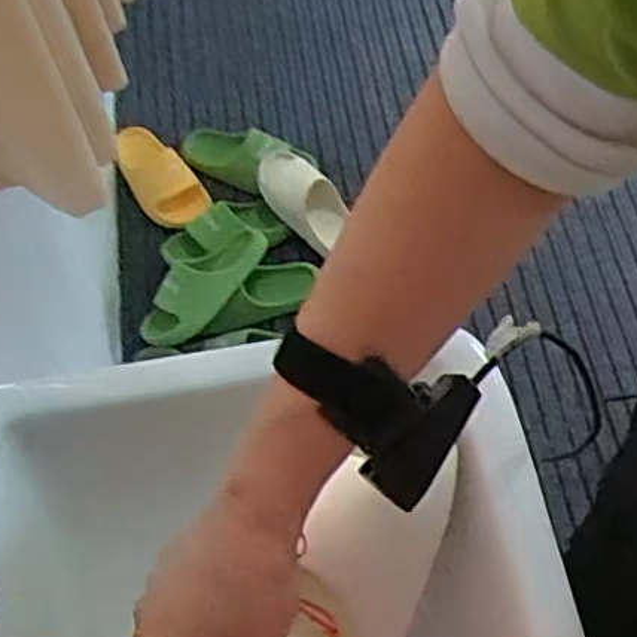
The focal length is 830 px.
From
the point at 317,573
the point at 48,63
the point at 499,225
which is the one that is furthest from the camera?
the point at 48,63

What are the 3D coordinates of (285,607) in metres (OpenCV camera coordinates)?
(-0.016, 0.135, 0.384)

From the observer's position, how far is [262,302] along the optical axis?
144.5cm

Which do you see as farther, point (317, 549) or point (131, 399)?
point (131, 399)

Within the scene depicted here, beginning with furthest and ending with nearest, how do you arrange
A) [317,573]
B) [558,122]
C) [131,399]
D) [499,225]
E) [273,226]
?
[273,226], [131,399], [317,573], [499,225], [558,122]

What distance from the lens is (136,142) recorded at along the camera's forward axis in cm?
164.3

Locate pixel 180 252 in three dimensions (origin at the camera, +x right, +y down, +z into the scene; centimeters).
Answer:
(-24.3, -11.7, 149.0)

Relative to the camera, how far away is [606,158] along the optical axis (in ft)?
1.062

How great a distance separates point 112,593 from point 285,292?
35.63 inches

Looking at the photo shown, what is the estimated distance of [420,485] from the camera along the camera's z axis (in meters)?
0.408

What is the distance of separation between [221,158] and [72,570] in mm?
1187

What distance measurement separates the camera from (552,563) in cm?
50.0

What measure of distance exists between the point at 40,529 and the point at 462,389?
1.055 ft

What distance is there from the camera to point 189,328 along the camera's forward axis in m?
1.413

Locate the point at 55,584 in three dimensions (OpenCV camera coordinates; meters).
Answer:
(-0.180, 0.182, 0.574)

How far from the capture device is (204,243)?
1.489m

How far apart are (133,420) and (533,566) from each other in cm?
27.9

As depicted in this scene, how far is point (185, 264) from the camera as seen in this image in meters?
1.440

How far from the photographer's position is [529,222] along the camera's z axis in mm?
367

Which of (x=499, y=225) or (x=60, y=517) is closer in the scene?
(x=499, y=225)

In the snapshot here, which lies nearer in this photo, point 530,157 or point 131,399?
point 530,157

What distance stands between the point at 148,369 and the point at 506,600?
0.905 feet

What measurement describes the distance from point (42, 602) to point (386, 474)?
0.970ft
